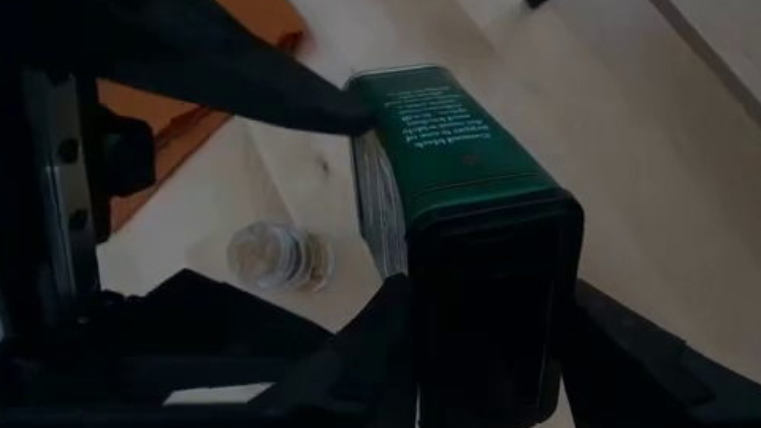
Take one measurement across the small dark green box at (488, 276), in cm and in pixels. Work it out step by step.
Actual span ≈ 9.1 cm
Endpoints: (425, 67), (533, 424)
Apparent span = √((533 − 425)² + (424 − 67)²) = 373 px
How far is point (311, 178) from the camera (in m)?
0.348
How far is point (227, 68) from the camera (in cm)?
10.6
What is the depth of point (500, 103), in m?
0.317
